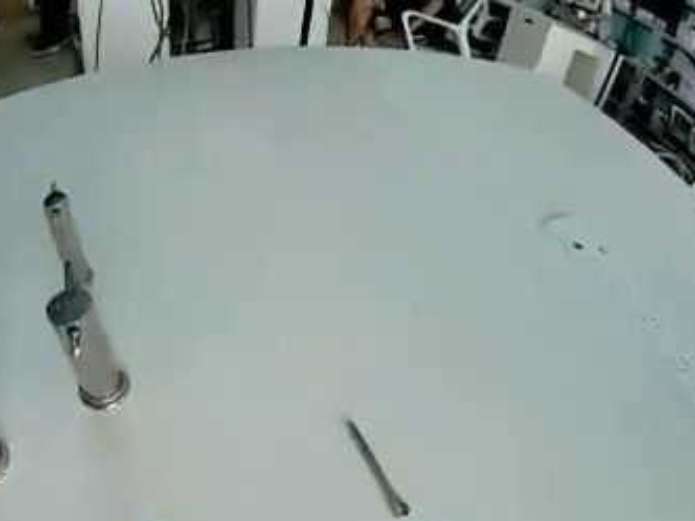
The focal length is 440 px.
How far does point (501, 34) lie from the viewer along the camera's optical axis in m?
2.998

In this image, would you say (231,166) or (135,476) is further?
(231,166)

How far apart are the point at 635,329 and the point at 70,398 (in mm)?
399

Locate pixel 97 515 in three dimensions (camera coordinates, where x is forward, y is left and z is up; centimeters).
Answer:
(14.0, 10.3, -10.4)

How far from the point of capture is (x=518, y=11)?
279.3 centimetres

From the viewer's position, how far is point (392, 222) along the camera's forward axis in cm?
32.5

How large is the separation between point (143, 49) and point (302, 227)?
182.1cm

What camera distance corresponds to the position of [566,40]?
2.746 metres

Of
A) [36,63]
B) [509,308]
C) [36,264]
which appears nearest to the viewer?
[36,264]

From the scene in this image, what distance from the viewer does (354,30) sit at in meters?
2.093

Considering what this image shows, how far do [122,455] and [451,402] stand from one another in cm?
16.6

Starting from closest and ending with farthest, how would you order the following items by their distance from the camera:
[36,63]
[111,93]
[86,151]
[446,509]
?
[446,509] < [86,151] < [111,93] < [36,63]

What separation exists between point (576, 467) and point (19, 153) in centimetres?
49.9

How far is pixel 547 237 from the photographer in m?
0.366

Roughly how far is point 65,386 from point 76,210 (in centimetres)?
15.0

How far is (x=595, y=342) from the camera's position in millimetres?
286

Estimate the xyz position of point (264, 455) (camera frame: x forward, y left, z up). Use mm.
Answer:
(180, 35, -86)

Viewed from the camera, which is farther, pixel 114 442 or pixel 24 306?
pixel 24 306

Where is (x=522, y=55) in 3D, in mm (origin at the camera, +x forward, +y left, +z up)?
(2884, -1335, 1560)

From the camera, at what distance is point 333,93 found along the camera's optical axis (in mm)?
496

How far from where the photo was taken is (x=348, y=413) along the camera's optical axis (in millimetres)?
205

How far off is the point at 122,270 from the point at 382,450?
0.180 metres

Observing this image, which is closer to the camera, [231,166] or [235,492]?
[235,492]
